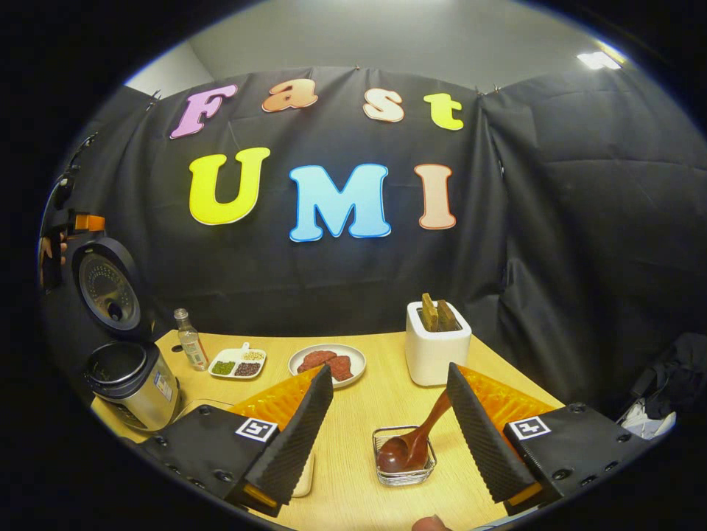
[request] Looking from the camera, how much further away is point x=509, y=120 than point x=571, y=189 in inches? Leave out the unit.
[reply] 9.2
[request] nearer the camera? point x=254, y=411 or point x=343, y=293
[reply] point x=254, y=411
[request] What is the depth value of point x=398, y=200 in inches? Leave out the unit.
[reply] 35.3
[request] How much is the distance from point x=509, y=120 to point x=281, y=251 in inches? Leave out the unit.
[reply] 49.5
